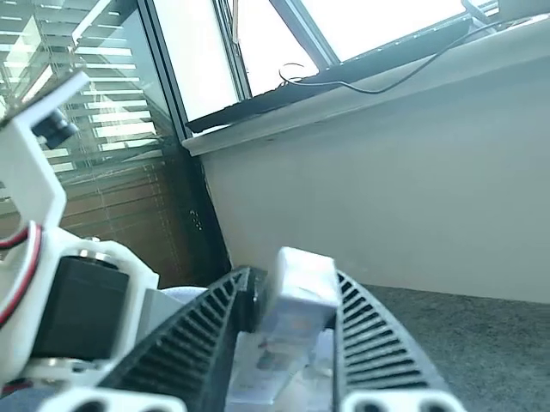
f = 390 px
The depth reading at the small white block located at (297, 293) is 10.2 centimeters.
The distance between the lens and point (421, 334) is 41.7 centimeters.
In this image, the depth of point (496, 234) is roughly 41.4 centimeters.
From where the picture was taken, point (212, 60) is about 74.4 centimeters away.
